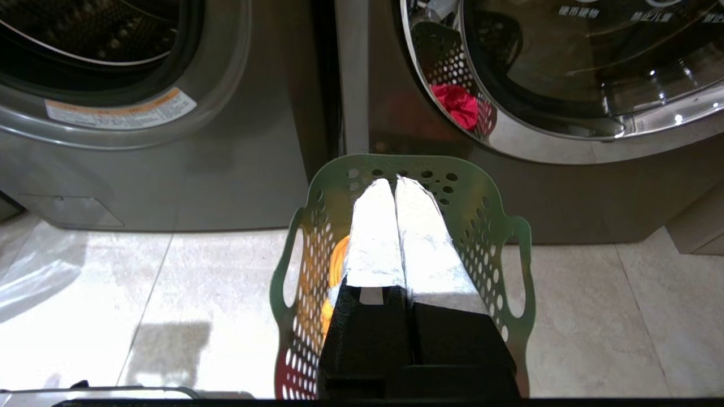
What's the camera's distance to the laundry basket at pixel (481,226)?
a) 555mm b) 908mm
a
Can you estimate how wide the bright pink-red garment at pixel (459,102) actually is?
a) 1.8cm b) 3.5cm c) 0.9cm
b
